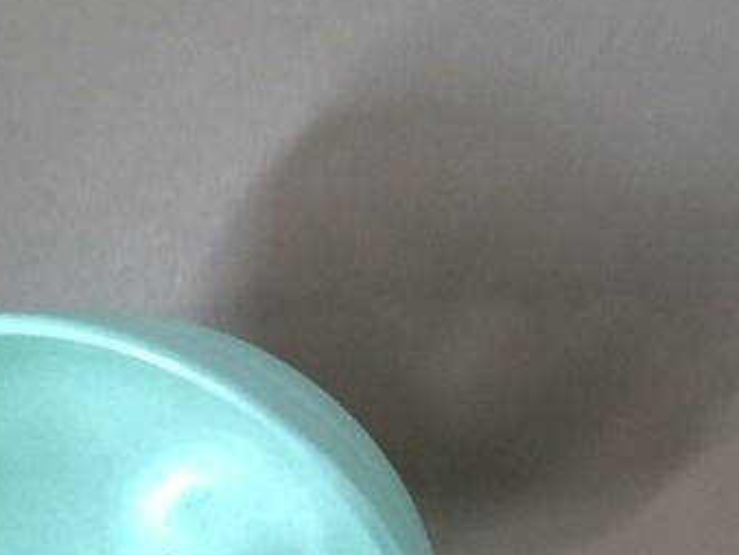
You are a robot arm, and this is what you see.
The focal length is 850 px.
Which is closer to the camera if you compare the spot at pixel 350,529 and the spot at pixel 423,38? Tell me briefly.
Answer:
The spot at pixel 350,529, I think.
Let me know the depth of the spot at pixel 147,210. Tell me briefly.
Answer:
9.6 inches.
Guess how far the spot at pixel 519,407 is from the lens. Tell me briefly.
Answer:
9.2 inches, roughly.
